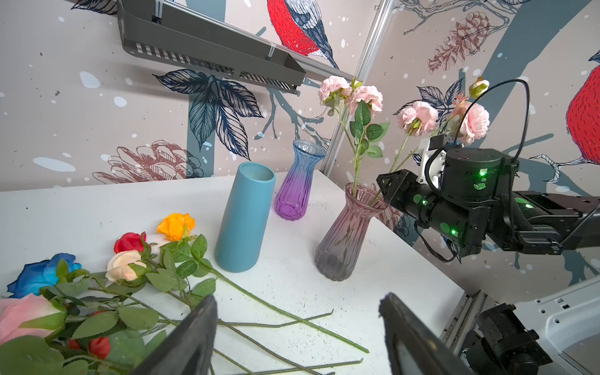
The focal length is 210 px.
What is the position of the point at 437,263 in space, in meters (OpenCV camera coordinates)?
(0.496, 0.268, 0.752)

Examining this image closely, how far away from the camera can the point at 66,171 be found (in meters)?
0.508

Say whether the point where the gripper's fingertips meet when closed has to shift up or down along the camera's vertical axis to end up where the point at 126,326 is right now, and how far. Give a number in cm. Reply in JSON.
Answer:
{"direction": "down", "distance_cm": 13.5}

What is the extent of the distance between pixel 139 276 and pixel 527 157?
0.916 meters

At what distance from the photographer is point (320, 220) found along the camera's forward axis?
28.25 inches

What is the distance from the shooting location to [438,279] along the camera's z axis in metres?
0.648

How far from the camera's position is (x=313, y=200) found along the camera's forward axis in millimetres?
810

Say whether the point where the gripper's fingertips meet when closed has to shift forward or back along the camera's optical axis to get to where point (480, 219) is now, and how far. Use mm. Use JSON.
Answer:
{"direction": "forward", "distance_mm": 186}

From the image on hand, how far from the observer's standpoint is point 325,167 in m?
1.101

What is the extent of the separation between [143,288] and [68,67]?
450 millimetres

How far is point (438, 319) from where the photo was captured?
52.2cm

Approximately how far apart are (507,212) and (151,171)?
2.597 ft

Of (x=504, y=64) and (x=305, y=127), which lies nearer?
(x=504, y=64)

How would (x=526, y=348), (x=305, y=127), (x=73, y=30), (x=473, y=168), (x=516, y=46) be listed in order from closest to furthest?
1. (x=473, y=168)
2. (x=526, y=348)
3. (x=73, y=30)
4. (x=516, y=46)
5. (x=305, y=127)

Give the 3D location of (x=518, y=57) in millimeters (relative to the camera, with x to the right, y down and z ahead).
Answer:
(574, -305, 547)

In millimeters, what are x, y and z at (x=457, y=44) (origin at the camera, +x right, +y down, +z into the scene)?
(487, -396, 643)

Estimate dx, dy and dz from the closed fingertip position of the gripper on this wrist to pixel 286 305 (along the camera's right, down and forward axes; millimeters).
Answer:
(-24, 185, 339)

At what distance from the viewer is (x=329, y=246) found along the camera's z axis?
1.667ft

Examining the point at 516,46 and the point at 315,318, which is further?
the point at 516,46

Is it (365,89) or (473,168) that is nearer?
(473,168)

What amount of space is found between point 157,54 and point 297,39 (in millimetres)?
458

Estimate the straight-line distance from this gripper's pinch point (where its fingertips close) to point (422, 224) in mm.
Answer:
336

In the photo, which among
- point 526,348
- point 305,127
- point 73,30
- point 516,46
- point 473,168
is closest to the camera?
point 473,168

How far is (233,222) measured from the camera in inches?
15.94

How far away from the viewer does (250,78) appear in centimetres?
51.0

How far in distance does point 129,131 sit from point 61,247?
284mm

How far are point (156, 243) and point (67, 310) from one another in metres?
0.186
